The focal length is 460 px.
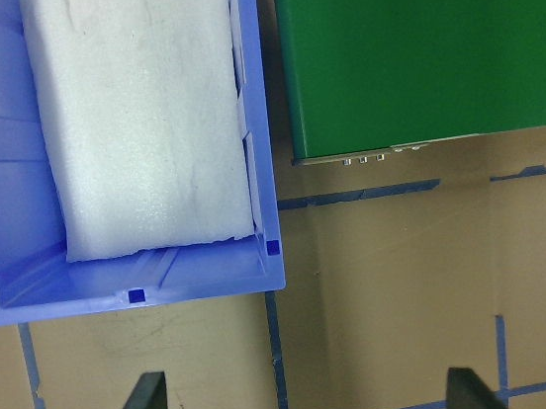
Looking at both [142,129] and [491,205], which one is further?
[491,205]

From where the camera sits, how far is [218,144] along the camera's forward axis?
1.322 ft

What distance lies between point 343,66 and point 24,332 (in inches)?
15.13

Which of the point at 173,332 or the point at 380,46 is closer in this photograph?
the point at 380,46

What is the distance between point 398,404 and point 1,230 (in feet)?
1.352

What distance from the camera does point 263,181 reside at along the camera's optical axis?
31.1cm

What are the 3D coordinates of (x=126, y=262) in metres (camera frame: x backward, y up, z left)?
(-0.392, -0.050, 0.126)

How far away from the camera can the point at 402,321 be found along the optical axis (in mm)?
474

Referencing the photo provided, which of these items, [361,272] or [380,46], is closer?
[380,46]

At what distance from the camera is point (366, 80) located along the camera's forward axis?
1.220 feet

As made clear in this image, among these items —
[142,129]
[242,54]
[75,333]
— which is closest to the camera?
[242,54]

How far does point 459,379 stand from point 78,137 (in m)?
0.355

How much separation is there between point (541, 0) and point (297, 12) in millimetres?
202

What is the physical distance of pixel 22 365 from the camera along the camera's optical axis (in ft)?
1.445

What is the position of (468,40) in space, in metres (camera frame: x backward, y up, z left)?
(-0.377, 0.133, -0.158)

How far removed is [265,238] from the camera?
310 mm

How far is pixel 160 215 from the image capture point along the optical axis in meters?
0.404

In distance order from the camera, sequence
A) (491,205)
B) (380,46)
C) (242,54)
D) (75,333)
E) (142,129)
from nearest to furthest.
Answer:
1. (242,54)
2. (380,46)
3. (142,129)
4. (75,333)
5. (491,205)

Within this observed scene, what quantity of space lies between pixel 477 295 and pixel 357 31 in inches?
11.71

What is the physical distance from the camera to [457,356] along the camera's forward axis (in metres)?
0.485

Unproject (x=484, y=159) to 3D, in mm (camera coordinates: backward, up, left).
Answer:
(-465, 45, -212)

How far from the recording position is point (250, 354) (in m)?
0.462

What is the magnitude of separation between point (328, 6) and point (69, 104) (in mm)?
227
